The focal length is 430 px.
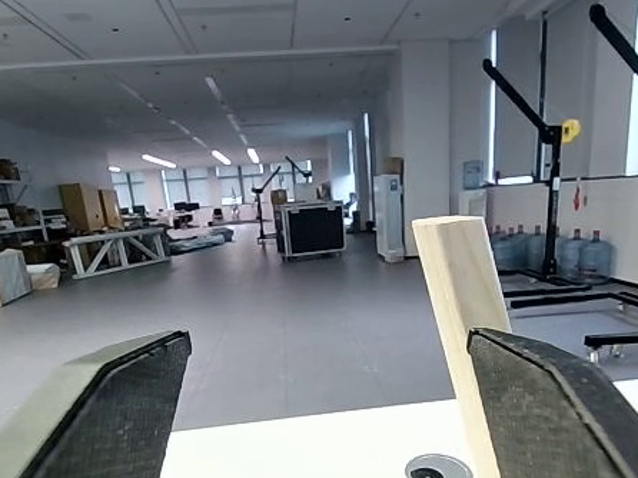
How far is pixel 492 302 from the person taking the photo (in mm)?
153

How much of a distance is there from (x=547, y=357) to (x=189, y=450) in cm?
45.6

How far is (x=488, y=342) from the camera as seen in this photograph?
0.086m

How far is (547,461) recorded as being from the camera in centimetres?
6.3

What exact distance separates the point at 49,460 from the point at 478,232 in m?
0.143

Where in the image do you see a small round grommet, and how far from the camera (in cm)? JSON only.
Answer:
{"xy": [434, 471], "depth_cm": 36.4}

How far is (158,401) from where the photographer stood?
0.269 ft

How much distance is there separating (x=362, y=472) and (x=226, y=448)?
0.151 metres

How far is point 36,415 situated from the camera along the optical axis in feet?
0.193

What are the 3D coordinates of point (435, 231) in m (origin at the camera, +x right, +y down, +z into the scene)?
(0.042, -0.003, 0.156)

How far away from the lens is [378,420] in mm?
460

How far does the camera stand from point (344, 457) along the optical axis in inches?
15.74

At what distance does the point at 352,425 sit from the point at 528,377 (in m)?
0.424

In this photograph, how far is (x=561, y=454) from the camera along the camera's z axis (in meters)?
0.059

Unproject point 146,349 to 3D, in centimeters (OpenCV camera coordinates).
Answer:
(-3.2, 2.1, 8.1)
